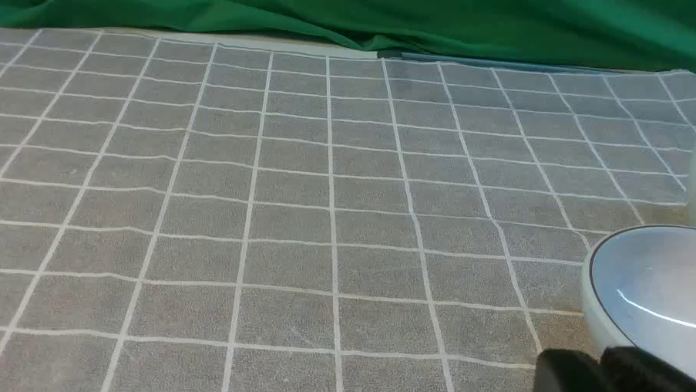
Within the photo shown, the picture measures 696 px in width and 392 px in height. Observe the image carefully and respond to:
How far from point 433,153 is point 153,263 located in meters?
0.213

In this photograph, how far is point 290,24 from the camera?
0.610 metres

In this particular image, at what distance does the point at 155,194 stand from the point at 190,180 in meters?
0.025

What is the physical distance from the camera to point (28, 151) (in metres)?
0.412

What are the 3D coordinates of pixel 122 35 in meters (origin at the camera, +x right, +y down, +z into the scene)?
(-0.183, -0.130, 0.568)

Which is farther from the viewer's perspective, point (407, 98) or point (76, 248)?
point (407, 98)

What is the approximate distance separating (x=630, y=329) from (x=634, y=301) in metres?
0.024

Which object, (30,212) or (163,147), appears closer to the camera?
(30,212)

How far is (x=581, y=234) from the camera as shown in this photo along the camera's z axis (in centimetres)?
41.7

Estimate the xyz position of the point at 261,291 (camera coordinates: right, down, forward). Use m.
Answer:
(-0.042, 0.047, 0.339)

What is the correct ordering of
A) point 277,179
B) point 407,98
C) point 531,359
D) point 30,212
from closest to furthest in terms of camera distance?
point 531,359, point 30,212, point 277,179, point 407,98

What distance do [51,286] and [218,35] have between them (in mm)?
328

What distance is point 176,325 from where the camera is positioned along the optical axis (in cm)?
31.3

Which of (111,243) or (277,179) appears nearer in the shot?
(111,243)

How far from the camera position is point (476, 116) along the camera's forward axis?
1.740ft

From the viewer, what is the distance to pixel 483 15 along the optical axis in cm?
62.3

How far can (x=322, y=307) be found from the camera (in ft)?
1.101

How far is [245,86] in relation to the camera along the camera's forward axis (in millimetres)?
522

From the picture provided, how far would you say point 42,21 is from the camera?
1.822 ft

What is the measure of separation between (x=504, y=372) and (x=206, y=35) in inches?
15.67

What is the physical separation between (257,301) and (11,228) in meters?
0.135

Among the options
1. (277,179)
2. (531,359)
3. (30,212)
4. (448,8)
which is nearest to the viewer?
(531,359)

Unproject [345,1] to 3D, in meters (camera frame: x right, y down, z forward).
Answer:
(-0.002, -0.168, 0.613)
